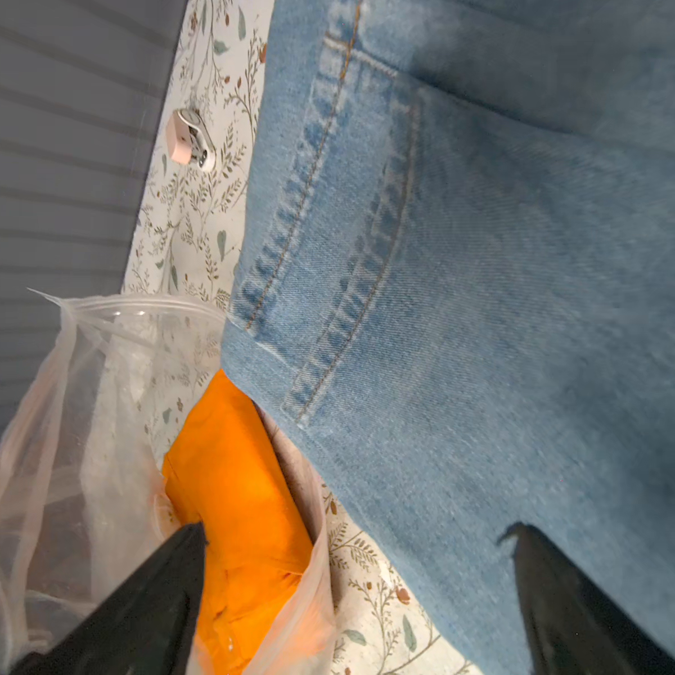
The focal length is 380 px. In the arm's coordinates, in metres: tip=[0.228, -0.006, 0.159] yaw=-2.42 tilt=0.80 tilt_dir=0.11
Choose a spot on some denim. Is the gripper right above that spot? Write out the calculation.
Denim: pixel (575, 317)
Spot straight below the gripper: (476, 466)
Gap right in the image ≈ 0.034 m
Gap up in the image ≈ 0.054 m
Image right, in the arm's axes = (cos(yaw), sin(yaw)) = (cos(-2.42), sin(-2.42)) = (-0.751, -0.661)
Image up, in the arm's axes = (-sin(yaw), cos(yaw)) = (0.661, -0.751)
Move = gap right × image right + gap up × image up = 0.034 × (-0.751, -0.661) + 0.054 × (0.661, -0.751) = (0.010, -0.063) m
New position = tip + move = (0.228, -0.006) + (0.010, -0.063) = (0.238, -0.069) m
Distance to move = √(0.010² + (-0.063)²) = 0.064 m
Lined up (within 0.02 m)? 0.064 ≥ 0.02, so no
